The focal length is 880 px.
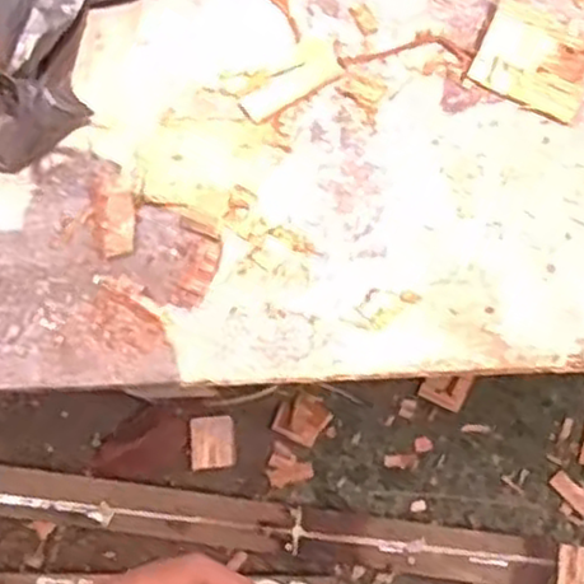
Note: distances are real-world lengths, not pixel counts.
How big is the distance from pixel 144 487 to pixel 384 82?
2.712 feet

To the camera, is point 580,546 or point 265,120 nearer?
point 265,120

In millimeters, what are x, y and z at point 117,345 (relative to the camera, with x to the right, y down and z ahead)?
(-93, 28, 487)

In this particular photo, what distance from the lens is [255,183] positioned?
19.55 inches

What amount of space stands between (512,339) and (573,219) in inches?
3.03

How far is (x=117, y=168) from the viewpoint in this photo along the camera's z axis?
51.3 cm

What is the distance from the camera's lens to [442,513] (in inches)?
44.36

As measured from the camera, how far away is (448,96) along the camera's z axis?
50.2 cm

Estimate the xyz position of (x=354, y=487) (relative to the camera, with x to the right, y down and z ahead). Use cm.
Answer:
(8.2, 25.4, 115.7)

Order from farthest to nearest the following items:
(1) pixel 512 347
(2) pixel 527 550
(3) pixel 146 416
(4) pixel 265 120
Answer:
(3) pixel 146 416
(2) pixel 527 550
(4) pixel 265 120
(1) pixel 512 347

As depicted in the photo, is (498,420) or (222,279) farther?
(498,420)

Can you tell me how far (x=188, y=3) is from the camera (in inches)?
21.21

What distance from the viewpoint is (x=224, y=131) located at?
1.665 ft

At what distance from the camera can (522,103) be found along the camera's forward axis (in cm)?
49.3

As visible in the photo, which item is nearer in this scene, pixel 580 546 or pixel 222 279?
pixel 222 279

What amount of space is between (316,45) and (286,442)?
2.420 ft

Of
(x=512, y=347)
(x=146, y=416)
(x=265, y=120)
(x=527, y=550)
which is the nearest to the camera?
(x=512, y=347)

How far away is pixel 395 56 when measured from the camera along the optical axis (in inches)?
20.15

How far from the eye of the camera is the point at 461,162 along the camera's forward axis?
491 millimetres

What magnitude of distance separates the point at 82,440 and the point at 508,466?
0.572 m

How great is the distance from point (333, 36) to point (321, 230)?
4.83 inches

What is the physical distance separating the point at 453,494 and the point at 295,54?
29.93 inches

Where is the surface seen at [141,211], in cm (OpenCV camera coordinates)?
(-8.3, -4.5, 50.1)
